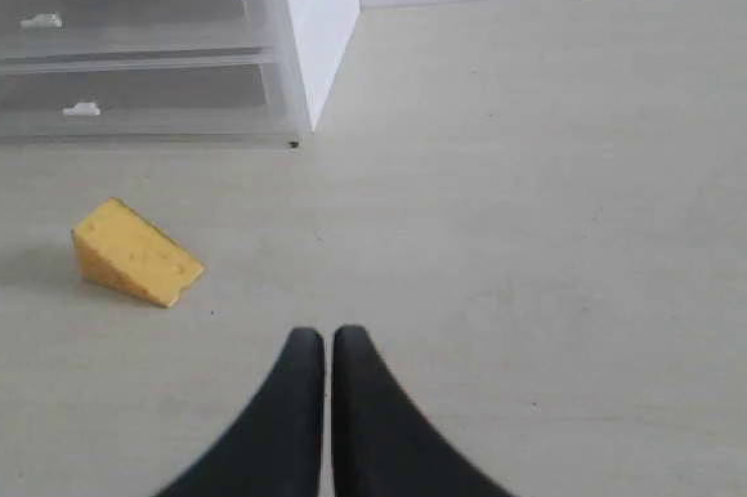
What is the real-world size of the sponge at its longest? ~0.069 m
Set the gripper width for the sponge: how wide is it? ~0.046 m
